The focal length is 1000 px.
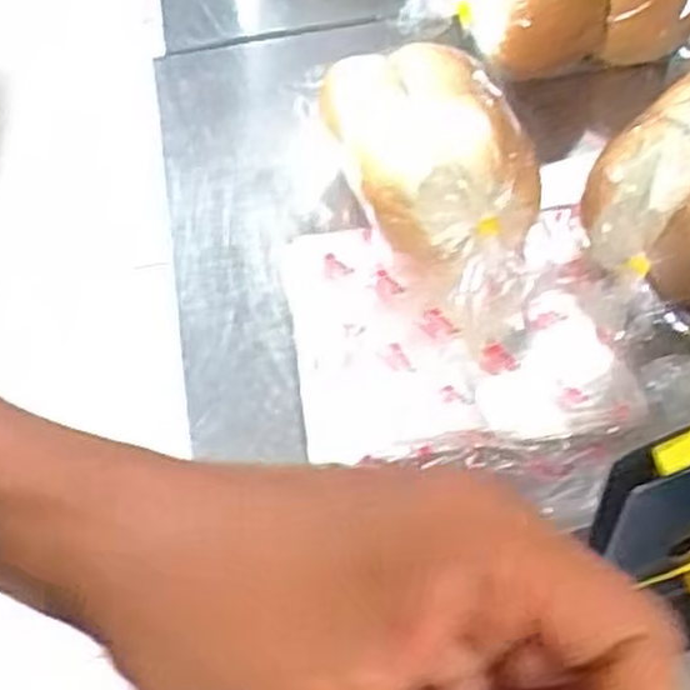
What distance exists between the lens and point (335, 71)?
0.645m

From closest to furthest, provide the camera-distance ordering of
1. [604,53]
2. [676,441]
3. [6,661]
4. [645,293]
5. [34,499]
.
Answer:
1. [34,499]
2. [676,441]
3. [645,293]
4. [604,53]
5. [6,661]

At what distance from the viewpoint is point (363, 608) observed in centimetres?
19.8

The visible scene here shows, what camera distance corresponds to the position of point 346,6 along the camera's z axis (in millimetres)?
781

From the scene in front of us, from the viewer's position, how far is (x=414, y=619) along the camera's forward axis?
0.657 ft

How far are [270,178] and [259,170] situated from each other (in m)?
0.011

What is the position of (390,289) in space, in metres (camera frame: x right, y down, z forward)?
(0.027, -0.034, 0.604)

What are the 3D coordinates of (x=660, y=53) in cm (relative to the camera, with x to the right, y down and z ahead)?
(22.5, -20.8, 70.8)

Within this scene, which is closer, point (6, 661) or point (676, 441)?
point (676, 441)

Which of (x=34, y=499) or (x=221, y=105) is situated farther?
(x=221, y=105)

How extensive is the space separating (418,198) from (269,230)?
0.487 ft

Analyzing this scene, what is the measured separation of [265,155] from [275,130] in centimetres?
1.9

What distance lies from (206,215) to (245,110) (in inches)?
3.44

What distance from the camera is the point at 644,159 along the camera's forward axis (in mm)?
555

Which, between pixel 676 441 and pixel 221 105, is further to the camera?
pixel 221 105

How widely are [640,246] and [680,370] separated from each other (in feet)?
0.281

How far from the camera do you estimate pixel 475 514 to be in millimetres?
207

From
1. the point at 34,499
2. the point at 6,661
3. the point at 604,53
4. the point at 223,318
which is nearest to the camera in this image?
the point at 34,499

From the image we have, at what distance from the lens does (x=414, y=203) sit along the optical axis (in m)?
0.542

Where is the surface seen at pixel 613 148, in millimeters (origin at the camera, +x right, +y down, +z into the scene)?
(154, -113, 575)

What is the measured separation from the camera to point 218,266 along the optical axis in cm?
64.6

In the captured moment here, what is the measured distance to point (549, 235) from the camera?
65.4cm
